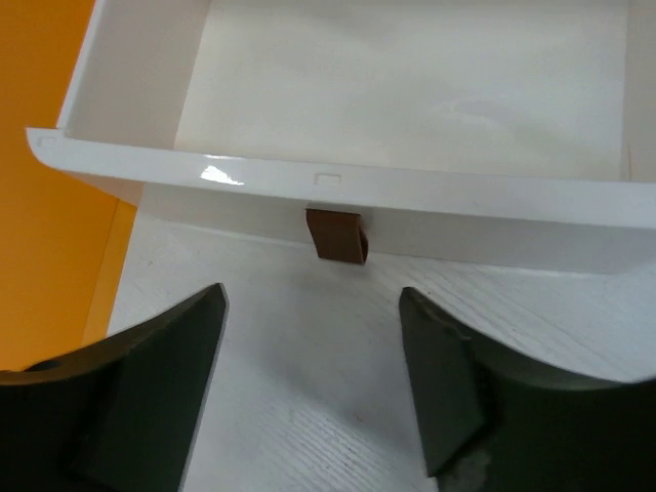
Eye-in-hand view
Of the spot at pixel (399, 226) and the spot at pixel (287, 135), the camera is farther from the spot at pixel (287, 135).
From the viewpoint of this photo, the spot at pixel (593, 363) is one hundred seventy-five millimetres away.
From the viewpoint of this photo, the spot at pixel (470, 24) is two hundred seventeen millimetres away.
